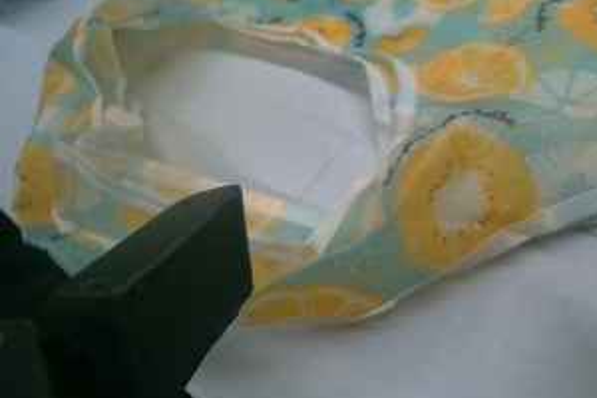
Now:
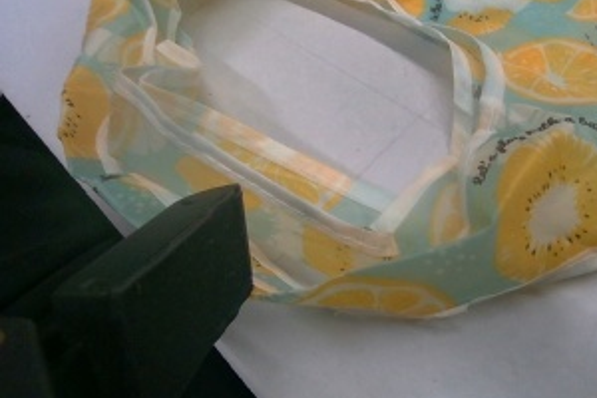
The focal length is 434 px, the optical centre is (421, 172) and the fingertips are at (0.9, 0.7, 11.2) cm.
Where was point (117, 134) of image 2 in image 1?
[62, 196]
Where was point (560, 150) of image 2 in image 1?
[456, 141]
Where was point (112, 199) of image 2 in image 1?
[60, 256]
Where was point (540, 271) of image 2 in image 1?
[456, 256]
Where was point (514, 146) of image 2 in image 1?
[415, 145]
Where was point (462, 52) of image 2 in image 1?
[378, 70]
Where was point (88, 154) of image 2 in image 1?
[43, 220]
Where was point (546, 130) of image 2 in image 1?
[444, 126]
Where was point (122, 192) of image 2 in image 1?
[70, 248]
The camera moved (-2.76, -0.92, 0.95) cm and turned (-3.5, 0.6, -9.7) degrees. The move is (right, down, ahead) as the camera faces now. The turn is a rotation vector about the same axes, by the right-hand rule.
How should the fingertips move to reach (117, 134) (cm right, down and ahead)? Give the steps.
Match in image 1: (62, 196)
Lens distortion: small
Without the rotation = (62, 196) rotated by (3.5, -0.6, 9.7) degrees = (57, 108)
Disparity in x = 57 - 117 = -60 px
Pixels from centre = 57 - 421 = -364 px
Depth = (focal length · move right - pixels from centre · move ahead) / disparity = (434 · (-2.76) - (-364) · 0.95) / (-60) = (-1197.84 - (-345.8)) / (-60) = -852.04 / (-60) = 14.2 cm
Right of the camera = (x - centre x) · depth / focal length = (117 - 421) · 14.2 / 434 = -9.9 cm
Down from the camera = (y - centre y) · depth / focal length = (134 - 172) · 14.2 / 434 = -1.2 cm
Offset = (right, down, depth) - fingertips = (-9.9, -1.2, 14.2) - (0.9, 0.7, 11.2) = (-10.8, -1.9, 3.0) cm
If I closed now, would that point be between the fingertips? no
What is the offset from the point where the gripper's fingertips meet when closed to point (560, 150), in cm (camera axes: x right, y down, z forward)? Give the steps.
Match in image 1: (456, 141)
Lens distortion: small
Without the rotation = (456, 141) rotated by (3.5, -0.6, 9.7) degrees = (459, 120)
Disparity in x = 459 - 560 = -101 px
Pixels from centre = 459 - 421 = 38 px
Depth = (focal length · move right - pixels from centre · move ahead) / disparity = (434 · (-2.76) - 38 · 0.95) / (-101) = (-1197.84 - 36.1) / (-101) = -1233.94 / (-101) = 12.2 cm
Right of the camera = (x - centre x) · depth / focal length = (560 - 421) · 12.2 / 434 = 3.9 cm
Down from the camera = (y - centre y) · depth / focal length = (150 - 172) · 12.2 / 434 = -0.6 cm
Offset = (right, down, depth) - fingertips = (3.9, -0.6, 12.2) - (0.9, 0.7, 11.2) = (3.0, -1.3, 1.0) cm
If I closed now, would that point be between the fingertips? maybe
